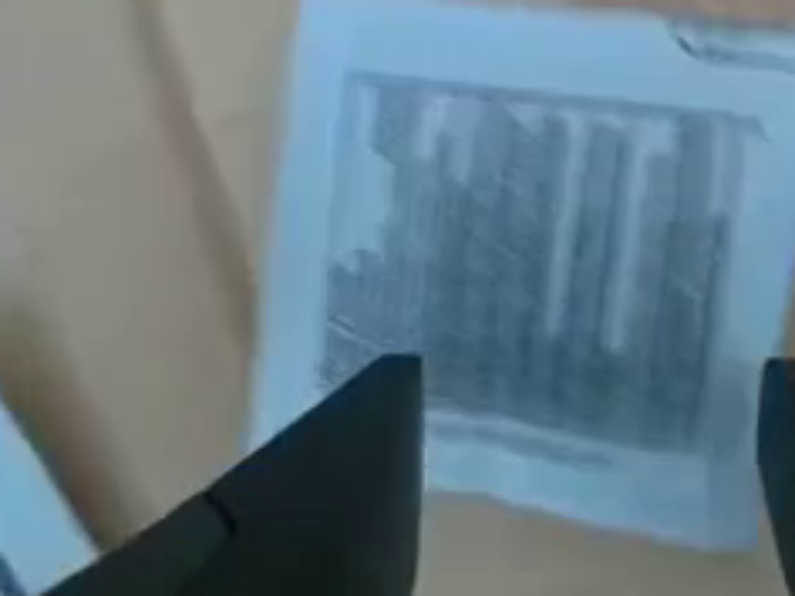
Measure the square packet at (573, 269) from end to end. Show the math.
Physical size ≈ 5.7 cm
Edges: (269, 231), (790, 297)
Size in the image = √((790 − 269)² + (297 − 231)²) = 525 px
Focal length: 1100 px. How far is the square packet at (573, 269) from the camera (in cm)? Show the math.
Depth = focal length × physical size ÷ size in the image = 1100 × 5.7 ÷ 525 = 11.9 cm
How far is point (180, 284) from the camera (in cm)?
12.4
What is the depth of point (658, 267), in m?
0.116
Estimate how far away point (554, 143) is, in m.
0.117
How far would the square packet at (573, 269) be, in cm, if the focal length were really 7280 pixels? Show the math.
Depth = focal length × physical size ÷ size in the image = 7280 × 5.7 ÷ 525 = 79.0 cm
